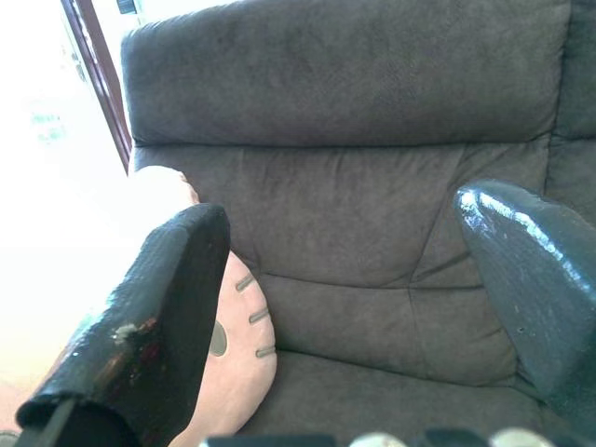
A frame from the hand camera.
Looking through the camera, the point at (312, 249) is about 20.6 inches away.
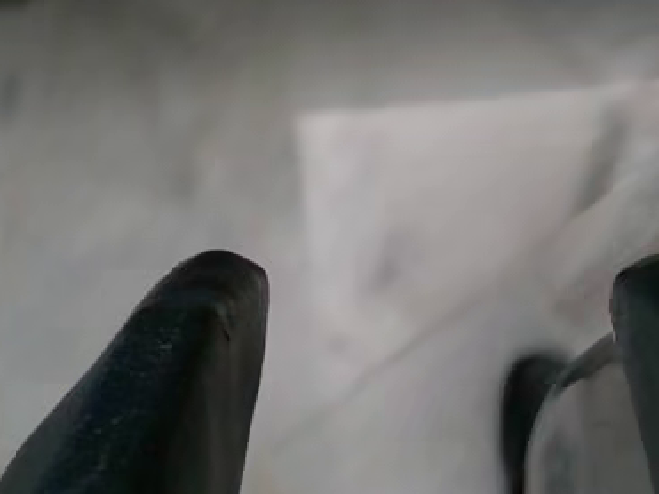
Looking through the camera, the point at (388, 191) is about 25.1 inches away.
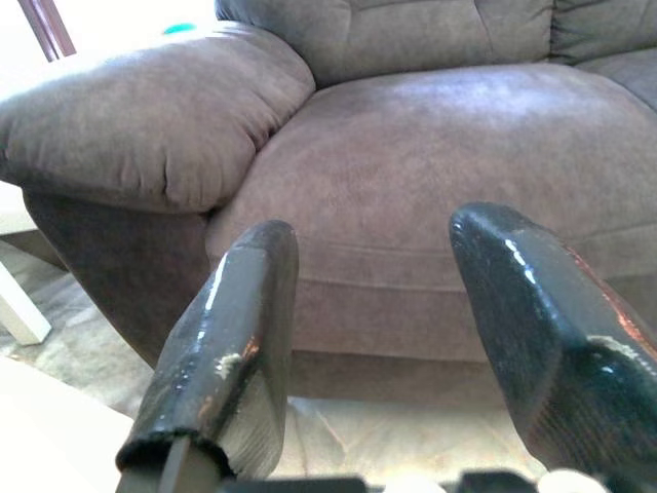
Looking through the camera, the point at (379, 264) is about 16.3 inches away.
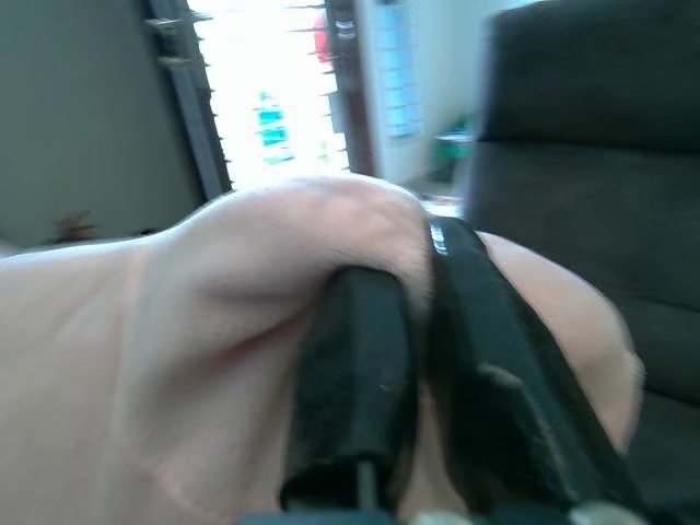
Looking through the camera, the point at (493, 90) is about 28.5 inches away.
